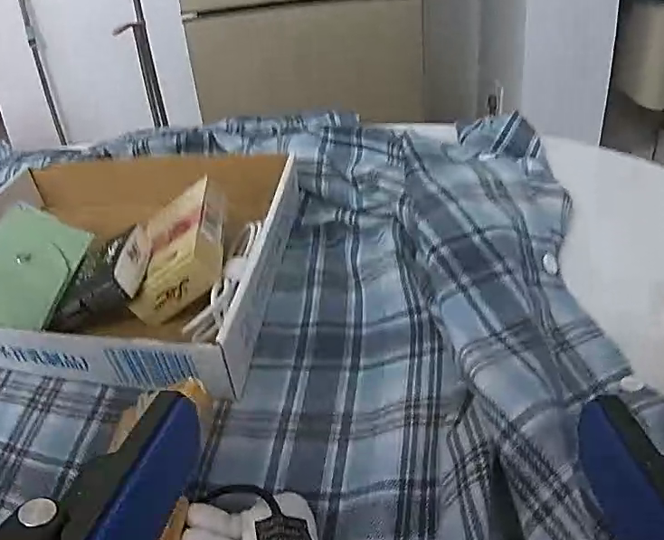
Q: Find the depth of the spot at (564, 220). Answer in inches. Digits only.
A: 13.5
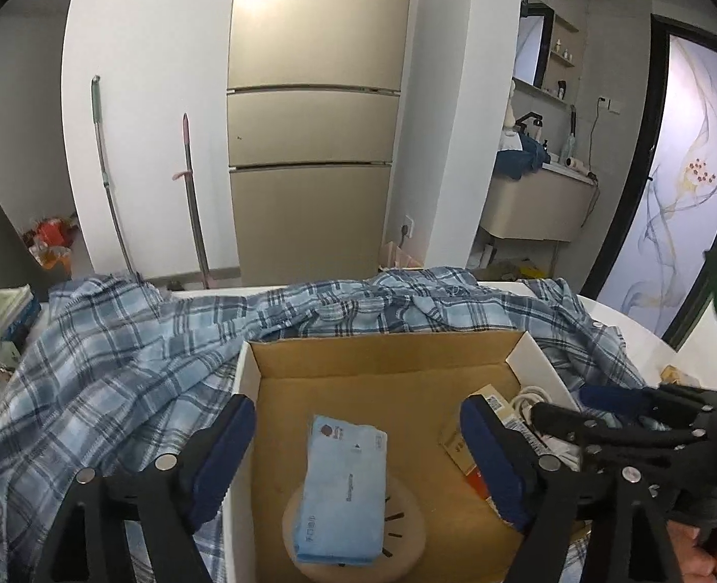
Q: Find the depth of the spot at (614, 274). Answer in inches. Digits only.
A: 58.0
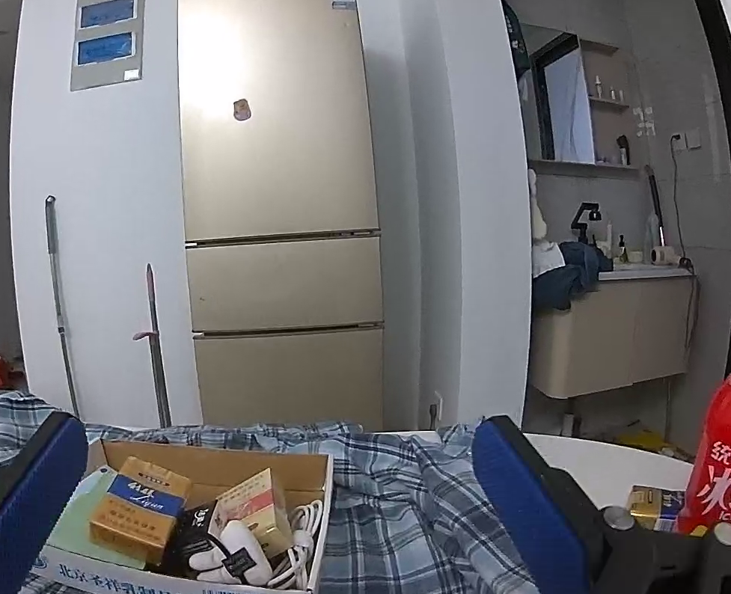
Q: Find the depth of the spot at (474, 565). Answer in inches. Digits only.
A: 9.9
